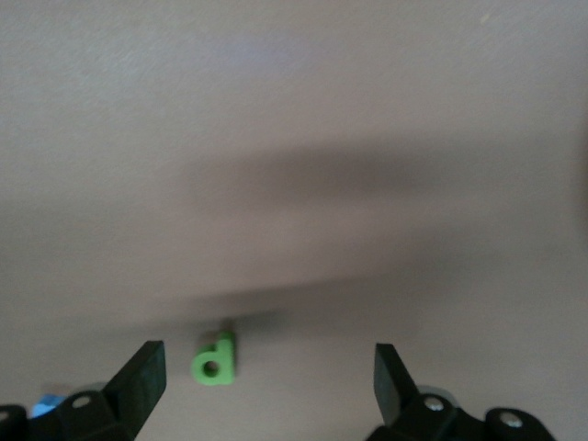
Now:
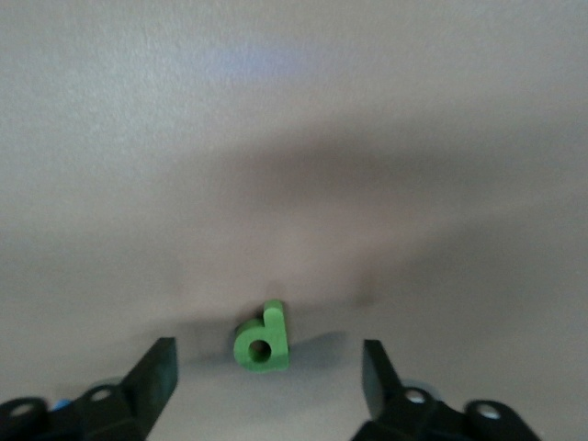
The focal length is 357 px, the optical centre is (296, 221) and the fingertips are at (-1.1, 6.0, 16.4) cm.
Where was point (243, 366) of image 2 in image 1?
[196, 378]
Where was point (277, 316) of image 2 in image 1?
[228, 344]
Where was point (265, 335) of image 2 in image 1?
[216, 357]
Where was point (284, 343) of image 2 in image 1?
[230, 364]
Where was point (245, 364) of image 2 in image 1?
[198, 377]
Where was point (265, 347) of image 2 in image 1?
[215, 367]
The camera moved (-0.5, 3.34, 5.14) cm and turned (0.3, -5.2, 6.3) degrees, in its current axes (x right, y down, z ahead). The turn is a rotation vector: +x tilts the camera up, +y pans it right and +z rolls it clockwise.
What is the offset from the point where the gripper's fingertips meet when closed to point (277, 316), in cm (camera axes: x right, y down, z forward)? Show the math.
Same point in image 1: (228, 344)
Lens distortion: small
Without the rotation = (228, 344) rotated by (-0.3, 5.2, -6.3) degrees = (275, 350)
Disparity in y = 350 - 316 = 34 px
Pixels from centre = 350 - 221 = 129 px
Depth = (focal length * move down - pixels from centre * move ahead) / disparity = (357 * 3.34 - 129 * 5.14) / 34 = (1192.38 - 663.06) / 34 = 529.32 / 34 = 15.6 cm
Right of the camera = (x - centre x) * depth / focal length = (277 - 296) * 15.6 / 357 = -0.8 cm
Down from the camera = (y - centre y) * depth / focal length = (316 - 221) * 15.6 / 357 = 4.2 cm
Offset = (right, down, depth) - fingertips = (-0.8, 4.2, 15.6) - (-1.1, 6.0, 16.4) = (0.3, -1.8, -0.8) cm
Between the fingers? no
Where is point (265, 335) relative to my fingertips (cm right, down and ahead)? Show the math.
Same point in image 1: (216, 357)
Lens distortion: small
Without the rotation = (216, 357) rotated by (-0.3, 5.2, -6.3) degrees = (264, 363)
Disparity in y = 363 - 335 = 28 px
Pixels from centre = 363 - 221 = 142 px
Depth = (focal length * move down - pixels from centre * move ahead) / disparity = (357 * 3.34 - 142 * 5.14) / 28 = (1192.38 - 729.88) / 28 = 462.5 / 28 = 16.5 cm
Right of the camera = (x - centre x) * depth / focal length = (265 - 296) * 16.5 / 357 = -1.4 cm
Down from the camera = (y - centre y) * depth / focal length = (335 - 221) * 16.5 / 357 = 5.3 cm
Offset = (right, down, depth) - fingertips = (-1.4, 5.3, 16.5) - (-1.1, 6.0, 16.4) = (-0.3, -0.7, 0.1) cm
Between the fingers? yes
